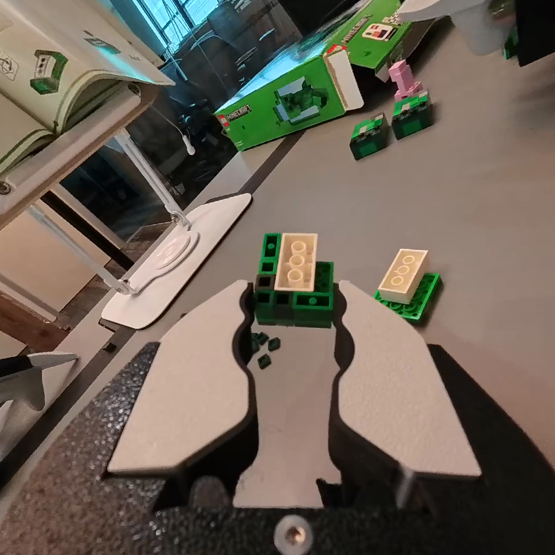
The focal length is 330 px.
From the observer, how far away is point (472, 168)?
0.773 ft

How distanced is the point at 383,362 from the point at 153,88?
0.459m

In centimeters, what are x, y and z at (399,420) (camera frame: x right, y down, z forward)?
(2.7, 3.1, 6.8)

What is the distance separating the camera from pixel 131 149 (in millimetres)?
438

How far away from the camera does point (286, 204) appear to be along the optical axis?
1.228 ft

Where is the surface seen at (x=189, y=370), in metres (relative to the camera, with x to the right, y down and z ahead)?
(-0.022, 0.024, 0.083)

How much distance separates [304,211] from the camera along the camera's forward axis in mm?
337

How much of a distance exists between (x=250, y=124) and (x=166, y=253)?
0.281 metres

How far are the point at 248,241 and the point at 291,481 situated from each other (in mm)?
258

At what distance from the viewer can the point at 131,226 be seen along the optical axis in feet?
12.892

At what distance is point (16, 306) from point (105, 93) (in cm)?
215.5

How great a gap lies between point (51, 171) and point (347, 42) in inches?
14.31

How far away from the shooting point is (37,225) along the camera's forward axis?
322.9 centimetres

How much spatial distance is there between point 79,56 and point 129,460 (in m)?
0.383

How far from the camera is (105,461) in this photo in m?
0.062

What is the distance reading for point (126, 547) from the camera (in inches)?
1.79

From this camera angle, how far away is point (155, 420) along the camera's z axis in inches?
2.74

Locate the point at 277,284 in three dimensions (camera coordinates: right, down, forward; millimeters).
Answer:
(0, 4, 136)
